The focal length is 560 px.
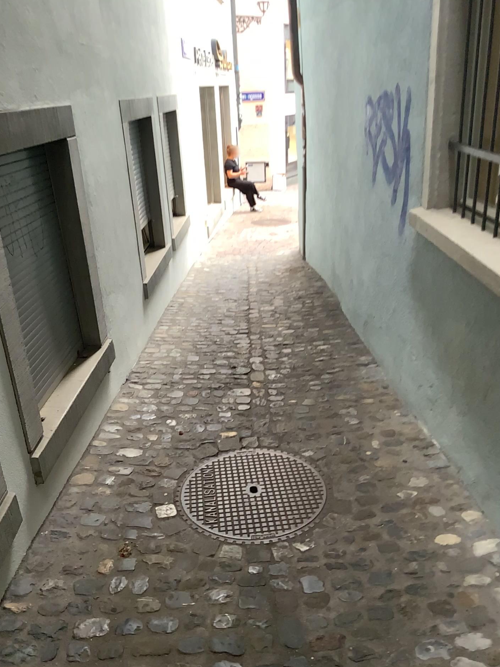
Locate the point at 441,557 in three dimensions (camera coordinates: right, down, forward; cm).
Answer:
(72, 85, 216)

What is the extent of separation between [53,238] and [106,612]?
178 centimetres

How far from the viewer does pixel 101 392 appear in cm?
321

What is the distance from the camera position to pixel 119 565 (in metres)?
2.20

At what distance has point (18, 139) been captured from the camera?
2295 millimetres

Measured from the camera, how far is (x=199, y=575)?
7.08 ft

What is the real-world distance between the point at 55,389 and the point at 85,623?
114cm

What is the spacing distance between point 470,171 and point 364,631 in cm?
206

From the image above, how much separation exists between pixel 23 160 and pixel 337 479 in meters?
2.05

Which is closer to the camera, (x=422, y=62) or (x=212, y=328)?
(x=422, y=62)

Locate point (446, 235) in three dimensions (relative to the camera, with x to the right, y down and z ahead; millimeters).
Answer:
(865, -432, 2479)

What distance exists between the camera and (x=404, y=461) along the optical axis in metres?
2.77

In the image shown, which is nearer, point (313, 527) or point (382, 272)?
point (313, 527)

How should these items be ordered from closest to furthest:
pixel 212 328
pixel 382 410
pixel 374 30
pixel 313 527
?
1. pixel 313 527
2. pixel 382 410
3. pixel 374 30
4. pixel 212 328

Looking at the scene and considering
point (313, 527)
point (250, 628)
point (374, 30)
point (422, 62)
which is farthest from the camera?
point (374, 30)

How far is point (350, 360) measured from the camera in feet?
12.9

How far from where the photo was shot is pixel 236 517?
8.17 ft

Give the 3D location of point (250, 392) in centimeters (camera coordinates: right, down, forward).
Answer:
(0, 37, 361)

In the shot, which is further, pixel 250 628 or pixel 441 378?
pixel 441 378

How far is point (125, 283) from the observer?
12.6 feet

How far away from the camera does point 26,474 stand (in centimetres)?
218

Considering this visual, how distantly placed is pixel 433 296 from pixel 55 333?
6.27 feet

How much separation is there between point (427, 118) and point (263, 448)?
1861 millimetres
